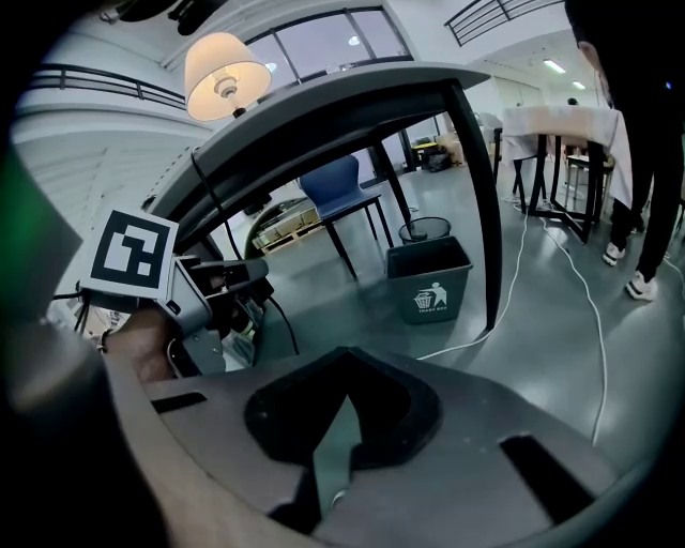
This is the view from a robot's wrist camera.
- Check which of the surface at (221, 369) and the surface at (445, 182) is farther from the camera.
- the surface at (445, 182)
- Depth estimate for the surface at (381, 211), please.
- 0.923 meters
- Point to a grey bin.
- (428, 282)
